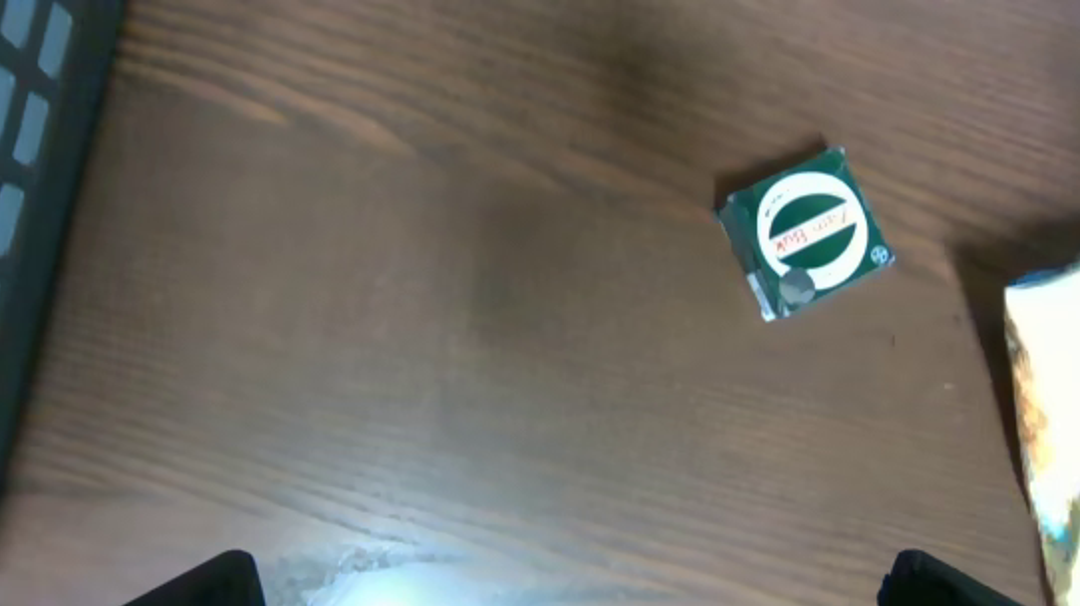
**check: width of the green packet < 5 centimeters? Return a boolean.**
False

